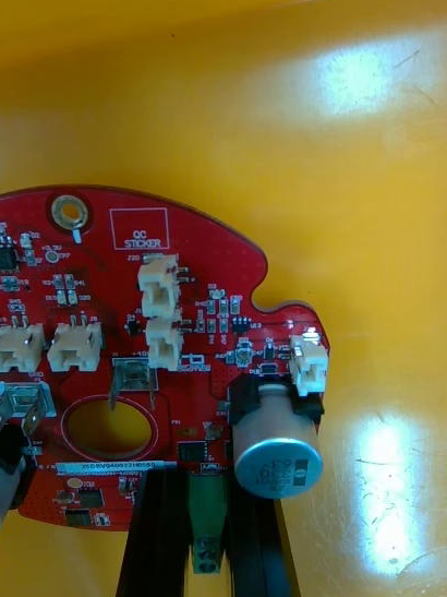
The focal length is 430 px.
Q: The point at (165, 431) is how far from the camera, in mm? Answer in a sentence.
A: The distance from the camera to the point at (165, 431) is 96 mm.
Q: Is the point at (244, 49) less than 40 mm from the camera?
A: No
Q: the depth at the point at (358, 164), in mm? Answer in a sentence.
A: Measured from the camera, the point at (358, 164) is 84 mm away.
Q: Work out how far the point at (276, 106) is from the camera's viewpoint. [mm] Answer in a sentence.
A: The distance between the camera and the point at (276, 106) comes out to 79 mm.
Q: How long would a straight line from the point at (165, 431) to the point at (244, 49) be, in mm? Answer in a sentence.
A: distance from the point at (165, 431) to the point at (244, 49) is roughly 79 mm
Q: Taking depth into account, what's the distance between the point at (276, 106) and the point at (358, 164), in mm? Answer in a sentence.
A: distance from the point at (276, 106) to the point at (358, 164) is roughly 20 mm
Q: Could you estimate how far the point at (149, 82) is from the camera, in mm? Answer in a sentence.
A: Seen from the camera, the point at (149, 82) lies at a depth of 77 mm.
